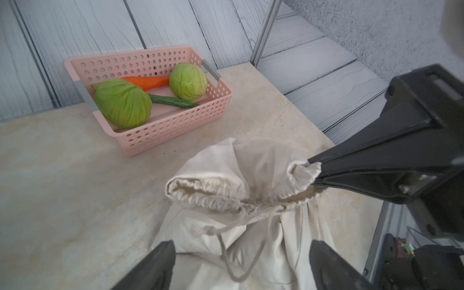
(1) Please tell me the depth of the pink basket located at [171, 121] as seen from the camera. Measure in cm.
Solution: 33.5
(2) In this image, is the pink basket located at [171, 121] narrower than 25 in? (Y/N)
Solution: Y
